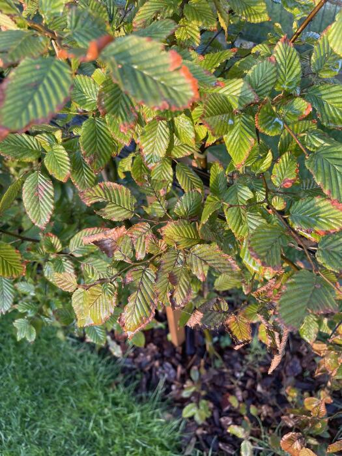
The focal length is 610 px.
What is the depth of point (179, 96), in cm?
47.8
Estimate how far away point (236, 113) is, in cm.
55.9
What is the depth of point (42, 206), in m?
0.614
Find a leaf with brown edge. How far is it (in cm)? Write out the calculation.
Location: (150, 73)
Endpoints: (107, 47), (195, 100)
Size in pixels = √((195 − 107)² + (100 − 47)²) = 103 px
Physical size ≈ 8.0 cm
Distance from the camera = focal length × physical size / size in pixels = 610 × 8.0 / 103 = 47.4 cm
